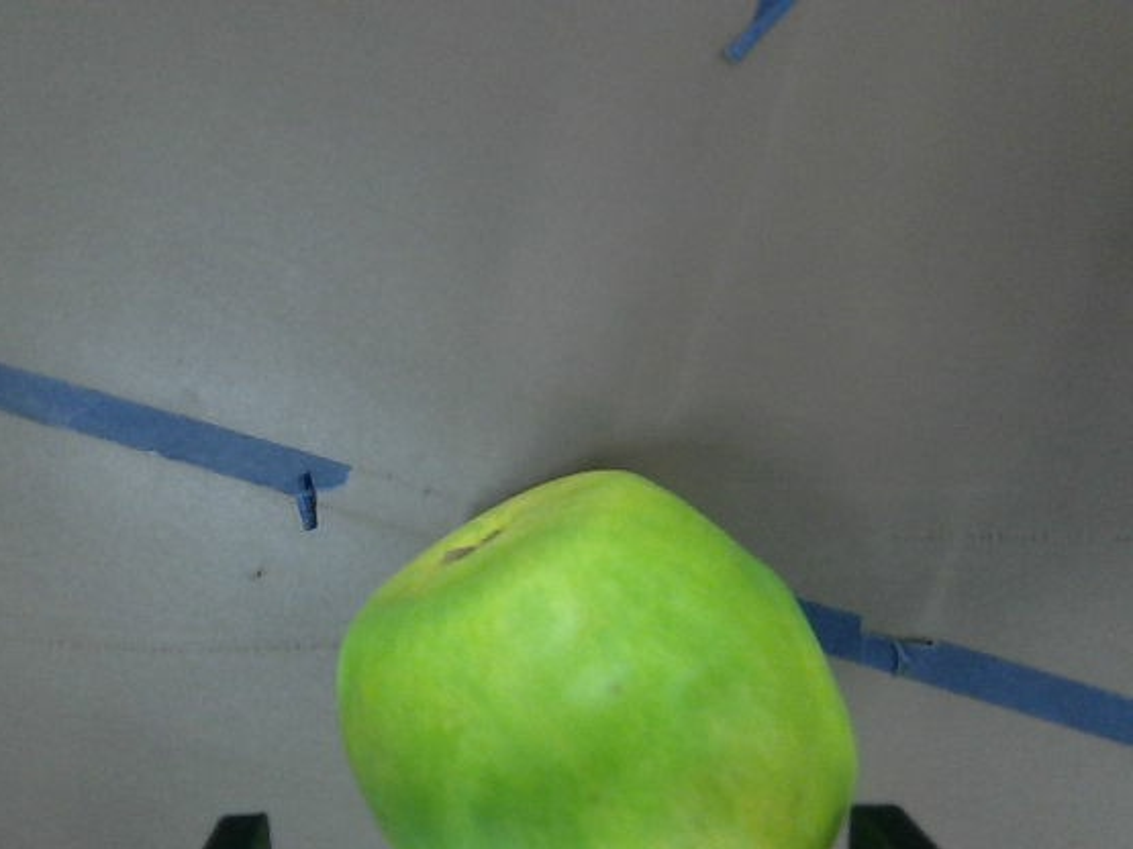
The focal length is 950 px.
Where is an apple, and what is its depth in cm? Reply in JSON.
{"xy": [599, 743], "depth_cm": 12.8}
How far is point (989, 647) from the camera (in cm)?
19.2
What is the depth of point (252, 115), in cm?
18.5
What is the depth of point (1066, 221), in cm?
17.3
